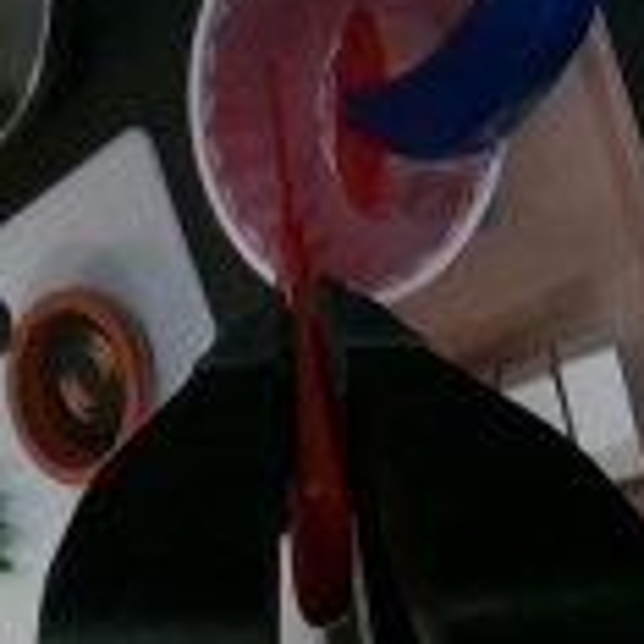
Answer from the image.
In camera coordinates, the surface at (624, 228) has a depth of 35.5 cm.
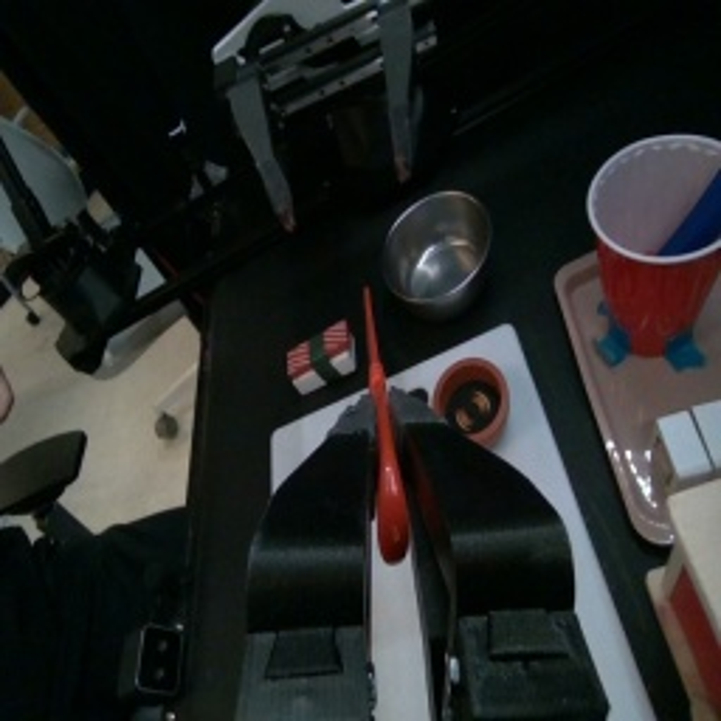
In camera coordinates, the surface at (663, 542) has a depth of 31.2 cm.
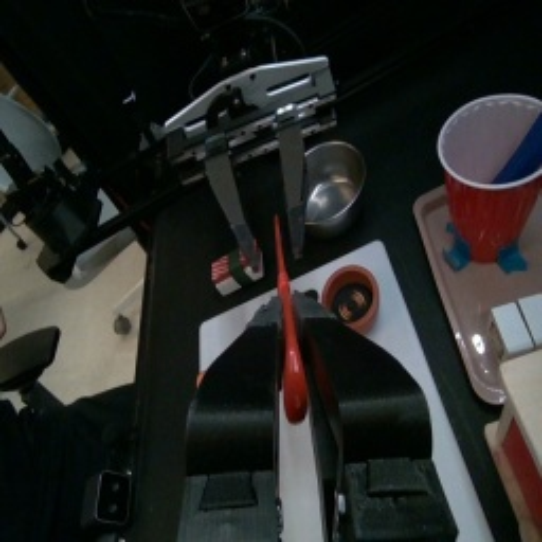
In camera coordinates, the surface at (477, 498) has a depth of 28.2 cm.
